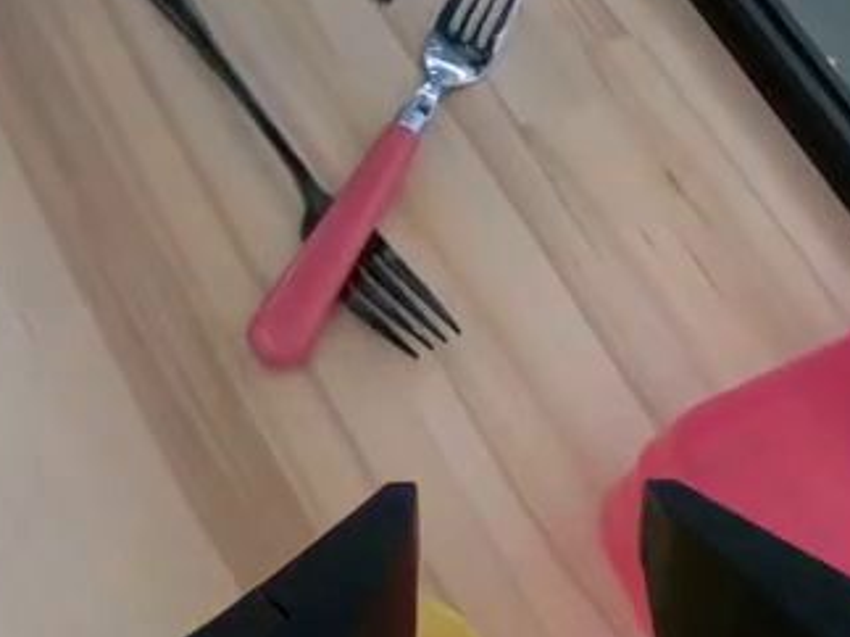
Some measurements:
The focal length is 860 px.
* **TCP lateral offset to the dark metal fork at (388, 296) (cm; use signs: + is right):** -3.5
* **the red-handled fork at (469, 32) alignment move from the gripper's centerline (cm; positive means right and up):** [-0.7, 6.1]
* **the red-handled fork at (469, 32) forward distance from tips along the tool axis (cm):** 25.9
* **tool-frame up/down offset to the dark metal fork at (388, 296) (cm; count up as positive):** -2.2
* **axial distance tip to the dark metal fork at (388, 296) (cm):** 17.7
